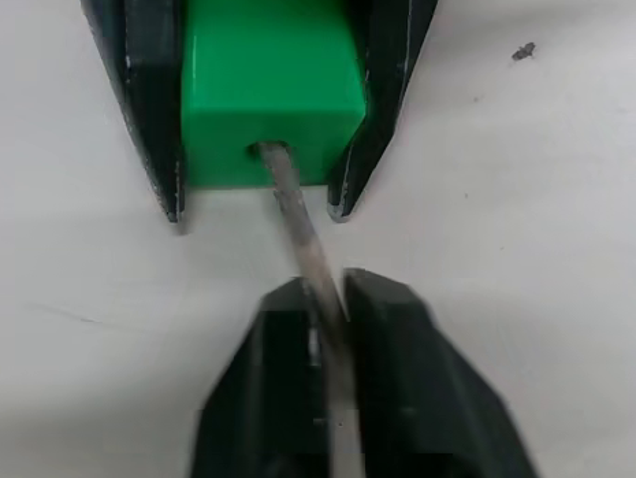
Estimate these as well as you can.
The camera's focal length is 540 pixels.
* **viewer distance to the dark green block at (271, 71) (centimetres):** 8.6
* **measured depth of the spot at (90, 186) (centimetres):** 10.0
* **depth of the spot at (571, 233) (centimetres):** 11.4
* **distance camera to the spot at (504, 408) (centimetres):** 6.9
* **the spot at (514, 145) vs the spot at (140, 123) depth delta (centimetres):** 3.2
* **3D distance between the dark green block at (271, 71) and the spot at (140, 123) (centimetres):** 2.3
